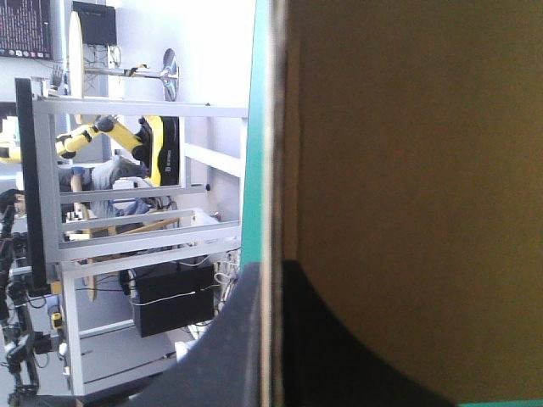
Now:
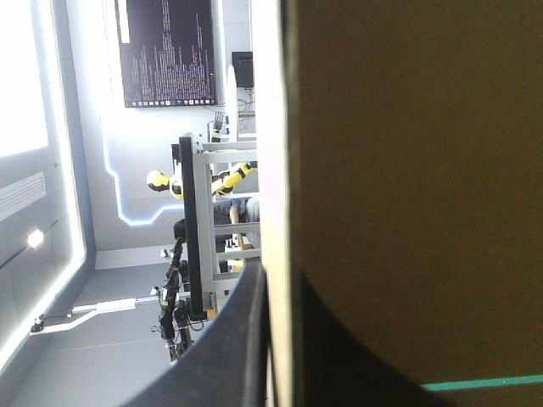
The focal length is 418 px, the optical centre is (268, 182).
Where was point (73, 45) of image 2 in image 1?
out of view
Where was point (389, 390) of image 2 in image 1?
on the gripper
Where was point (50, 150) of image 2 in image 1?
out of view
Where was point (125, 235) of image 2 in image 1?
out of view
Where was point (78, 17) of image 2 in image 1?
out of view
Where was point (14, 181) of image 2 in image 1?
out of view
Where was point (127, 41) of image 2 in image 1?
out of view
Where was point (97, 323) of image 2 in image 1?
out of view
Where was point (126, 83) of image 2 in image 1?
out of view
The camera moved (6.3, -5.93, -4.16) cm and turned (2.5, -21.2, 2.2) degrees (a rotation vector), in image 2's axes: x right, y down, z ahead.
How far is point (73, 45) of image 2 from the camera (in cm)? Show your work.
Same point in image 1: out of view, so can't triangulate
Estimated depth ~ 384.2 cm
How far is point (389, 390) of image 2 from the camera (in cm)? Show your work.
Same point in image 1: it moves with the camera, so can't triangulate
Estimated depth ~ 6.0 cm
